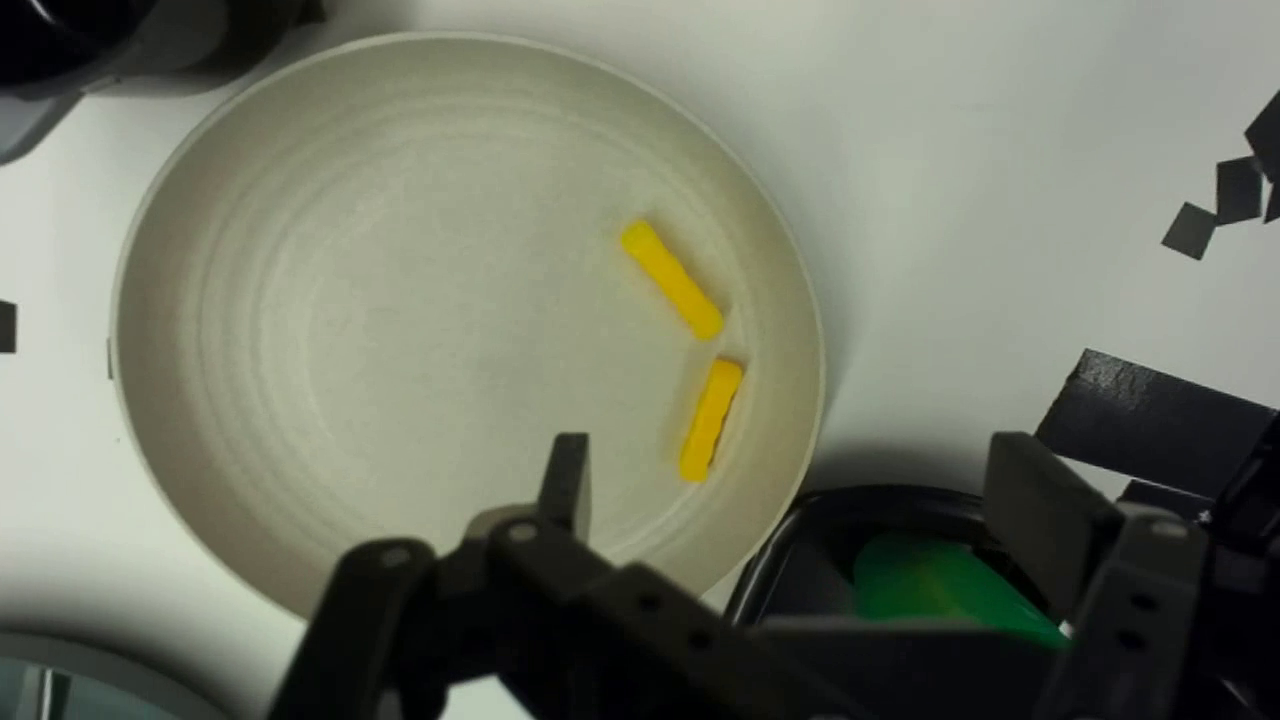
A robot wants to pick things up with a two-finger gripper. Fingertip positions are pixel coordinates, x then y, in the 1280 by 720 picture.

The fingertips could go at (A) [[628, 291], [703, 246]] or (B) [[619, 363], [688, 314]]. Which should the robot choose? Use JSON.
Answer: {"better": "A", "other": "finger_hits_object"}

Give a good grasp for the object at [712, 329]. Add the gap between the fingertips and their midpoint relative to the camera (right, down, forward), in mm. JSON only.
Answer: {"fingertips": [[638, 304], [709, 251]], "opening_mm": 33, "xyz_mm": [12, -32, 278]}

